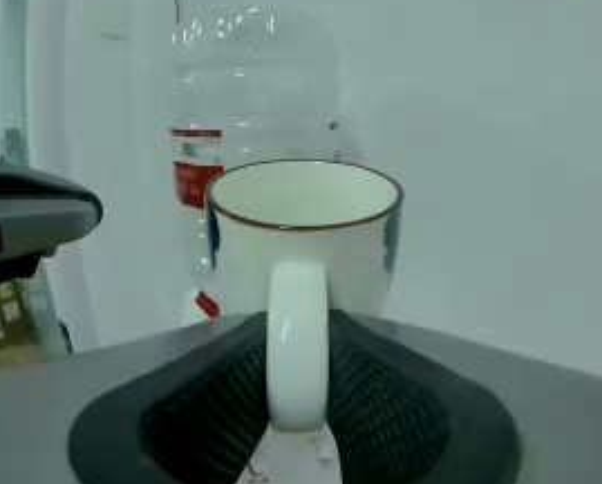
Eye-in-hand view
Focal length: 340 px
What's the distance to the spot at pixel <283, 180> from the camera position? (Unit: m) 0.143 m.
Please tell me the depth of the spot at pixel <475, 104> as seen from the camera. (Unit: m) 0.504 m.
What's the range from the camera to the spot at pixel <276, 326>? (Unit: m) 0.107 m.
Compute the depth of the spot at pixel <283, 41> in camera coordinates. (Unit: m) 0.345 m.
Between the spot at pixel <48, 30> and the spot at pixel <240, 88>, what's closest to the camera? The spot at pixel <240, 88>.
